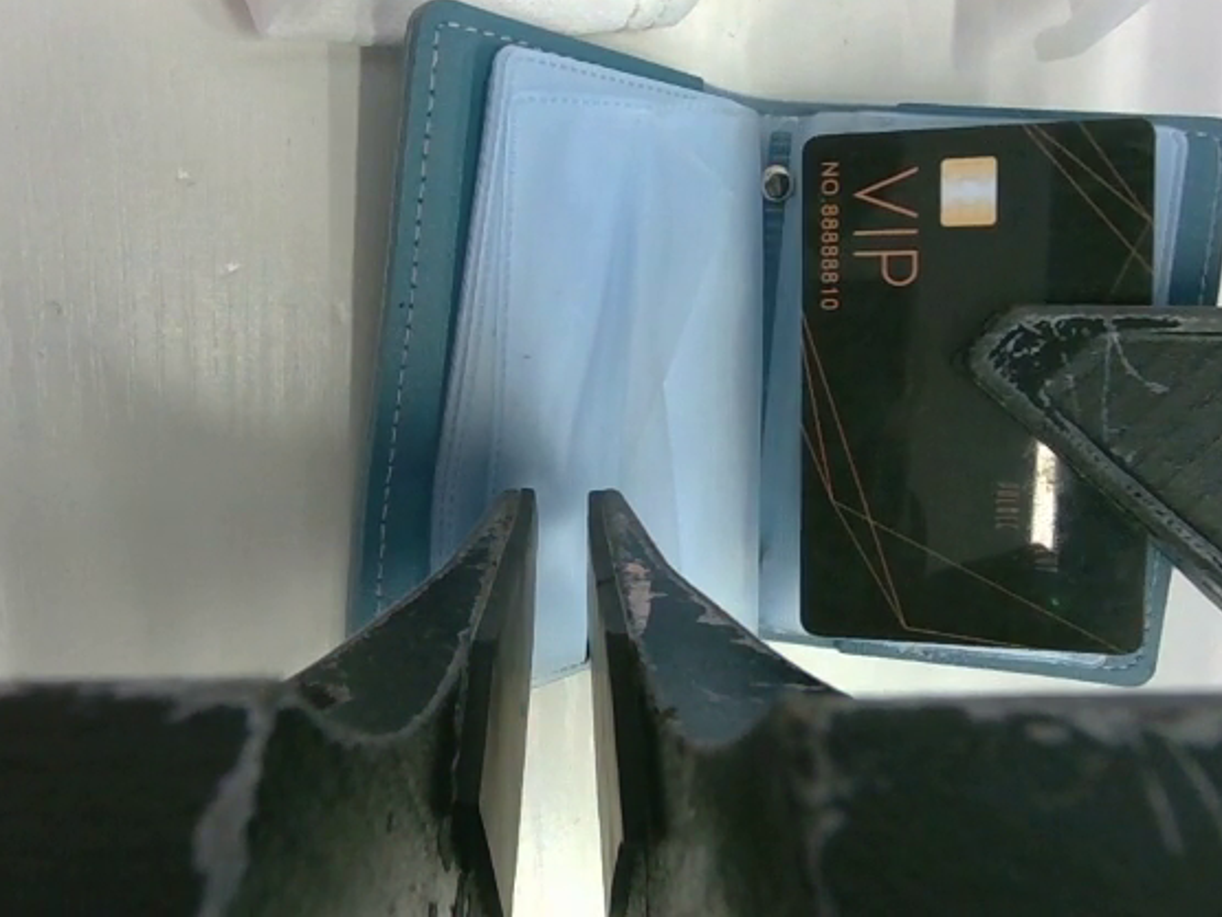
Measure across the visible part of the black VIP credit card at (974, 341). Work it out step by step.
Physical size: about 8.3 cm
Endpoints: (970, 643), (978, 129)
Size in the image = sqrt((978 - 970)^2 + (643 - 129)^2) = 514 px
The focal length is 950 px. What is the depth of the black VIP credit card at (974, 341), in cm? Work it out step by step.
Distance from the camera = focal length * physical size / size in the image = 950 * 8.3 / 514 = 15.3 cm
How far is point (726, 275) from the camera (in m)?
0.164
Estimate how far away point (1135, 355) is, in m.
0.142
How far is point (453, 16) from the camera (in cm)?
12.8
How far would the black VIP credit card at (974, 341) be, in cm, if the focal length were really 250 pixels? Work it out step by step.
Distance from the camera = focal length * physical size / size in the image = 250 * 8.3 / 514 = 4.0 cm
